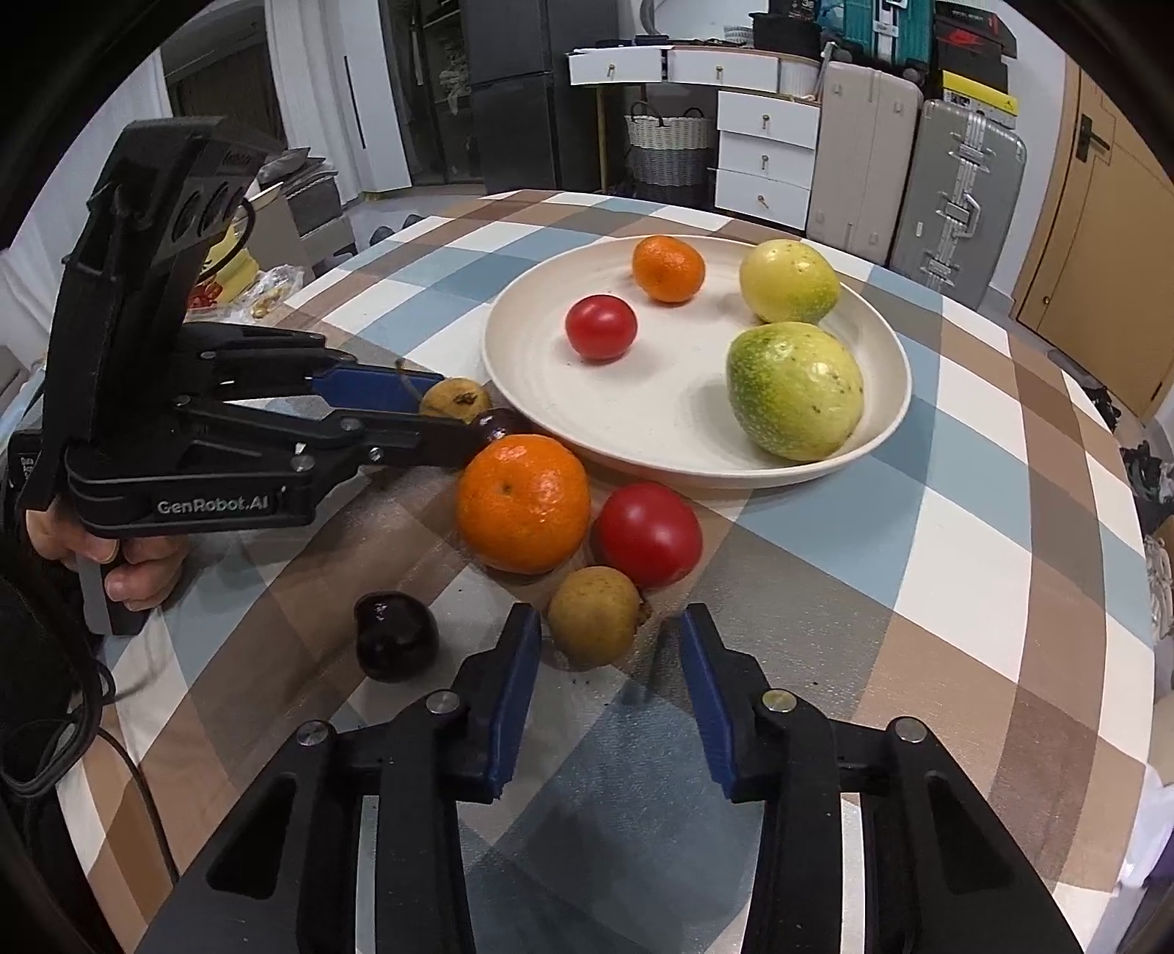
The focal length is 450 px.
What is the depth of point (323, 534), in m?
0.173
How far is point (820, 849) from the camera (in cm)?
4.3
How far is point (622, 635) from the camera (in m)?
0.125
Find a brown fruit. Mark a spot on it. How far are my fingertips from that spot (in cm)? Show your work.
Where the fingertips would meet: at (612, 632), depth ≈ 12.9 cm
Brown fruit: at (596, 617), depth ≈ 12.3 cm
Ahead = object depth - fingertip depth = 12.3 - 12.9 = -0.6 cm
Right of the fingertips ≈ -0.4 cm
Down from the fingertips ≈ -0.6 cm
Total distance = sqrt(ahead^2 + right^2 + down^2) = sqrt((-0.6)^2 + (-0.4)^2 + (-0.6)^2) = 0.9 cm
